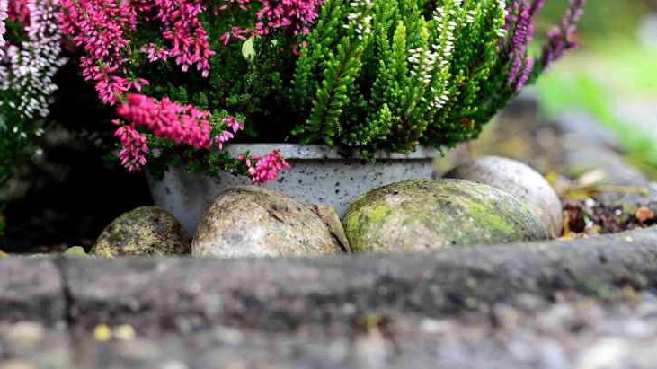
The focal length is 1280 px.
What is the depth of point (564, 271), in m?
0.800
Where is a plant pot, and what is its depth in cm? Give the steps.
Location: (292, 181)
Edge pixels: (152, 192), (437, 155)
Span in the image = √((437 − 152)² + (192 − 155)²) = 287 px
Actual span ≈ 22.1 cm
Distance = focal length × actual span ÷ span in the image = 1280 × 22.1 ÷ 287 = 98.6 cm
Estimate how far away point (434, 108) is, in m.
0.960
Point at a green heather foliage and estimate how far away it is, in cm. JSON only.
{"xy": [413, 21], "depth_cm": 94.2}
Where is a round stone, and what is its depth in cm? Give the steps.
Location: (437, 215)
Edge pixels: (344, 218), (536, 215)
Span in the image = √((536 − 344)² + (218 − 215)²) = 192 px
Actual span ≈ 13.6 cm
Distance = focal length × actual span ÷ span in the image = 1280 × 13.6 ÷ 192 = 90.7 cm
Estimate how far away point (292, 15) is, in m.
0.938
